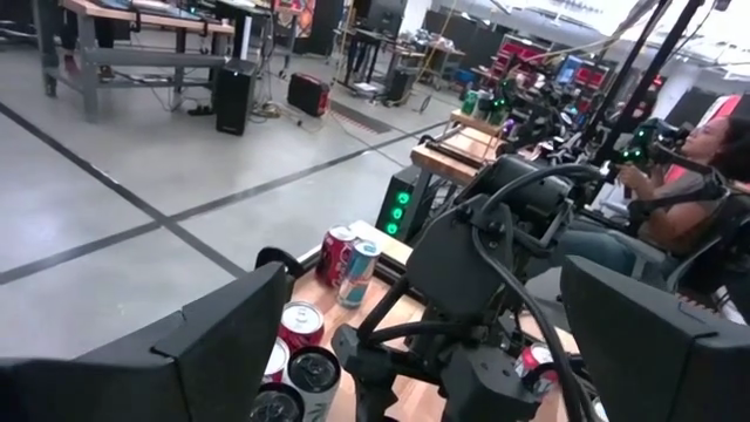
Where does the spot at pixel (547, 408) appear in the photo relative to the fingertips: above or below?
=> below
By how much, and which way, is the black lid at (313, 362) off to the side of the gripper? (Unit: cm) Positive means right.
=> -7.5
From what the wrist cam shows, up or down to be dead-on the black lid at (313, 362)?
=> down
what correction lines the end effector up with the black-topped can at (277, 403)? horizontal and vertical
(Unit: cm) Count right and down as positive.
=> [-10.0, 21.7]
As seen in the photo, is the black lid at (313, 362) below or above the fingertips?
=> below
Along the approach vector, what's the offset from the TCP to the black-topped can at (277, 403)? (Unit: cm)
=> 16.0
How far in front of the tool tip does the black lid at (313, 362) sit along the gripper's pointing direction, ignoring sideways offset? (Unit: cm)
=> 21.1
